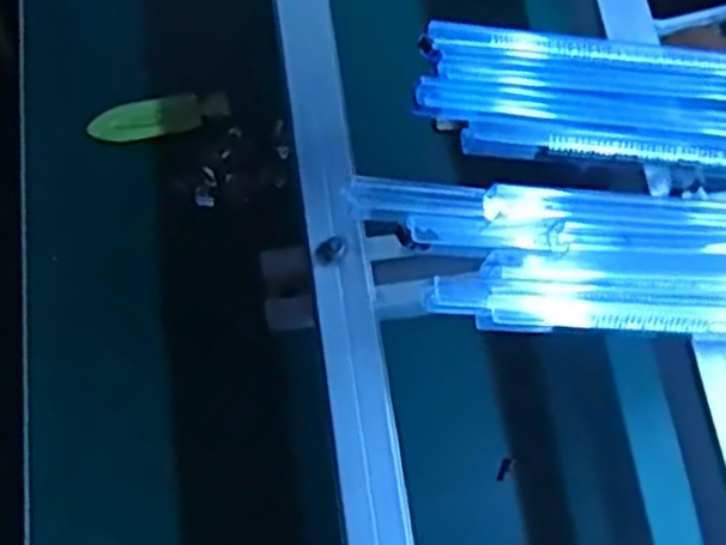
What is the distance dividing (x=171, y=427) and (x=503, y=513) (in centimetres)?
14.8

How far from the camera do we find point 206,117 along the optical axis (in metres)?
0.405

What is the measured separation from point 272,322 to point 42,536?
125 millimetres

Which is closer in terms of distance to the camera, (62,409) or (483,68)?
(483,68)

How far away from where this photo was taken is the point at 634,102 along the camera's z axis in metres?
0.332

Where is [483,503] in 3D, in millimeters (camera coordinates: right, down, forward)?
(52, 101, 369)

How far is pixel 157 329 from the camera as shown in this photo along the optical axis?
0.374 metres

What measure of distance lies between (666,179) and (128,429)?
0.808 feet

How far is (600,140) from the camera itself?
0.320m

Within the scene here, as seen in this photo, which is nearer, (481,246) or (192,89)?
(481,246)

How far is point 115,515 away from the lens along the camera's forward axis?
347 millimetres

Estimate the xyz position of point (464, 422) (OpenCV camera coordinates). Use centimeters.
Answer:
(4.5, 6.7, 38.0)

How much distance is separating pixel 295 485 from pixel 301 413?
3.0 centimetres

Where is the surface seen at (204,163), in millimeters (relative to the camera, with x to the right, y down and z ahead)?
(-75, -51, 399)

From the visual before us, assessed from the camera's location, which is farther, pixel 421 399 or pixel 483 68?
pixel 421 399

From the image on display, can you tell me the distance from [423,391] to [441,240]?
0.228ft

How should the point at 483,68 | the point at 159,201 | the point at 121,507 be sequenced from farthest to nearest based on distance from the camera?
1. the point at 159,201
2. the point at 121,507
3. the point at 483,68

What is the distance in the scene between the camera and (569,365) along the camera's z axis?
385 millimetres

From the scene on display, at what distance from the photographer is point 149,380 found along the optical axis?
0.368 meters

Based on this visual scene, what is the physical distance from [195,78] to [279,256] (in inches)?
4.10

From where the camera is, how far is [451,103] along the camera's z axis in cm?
30.3

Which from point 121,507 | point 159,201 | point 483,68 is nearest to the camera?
point 483,68

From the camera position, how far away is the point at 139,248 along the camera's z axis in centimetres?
38.5
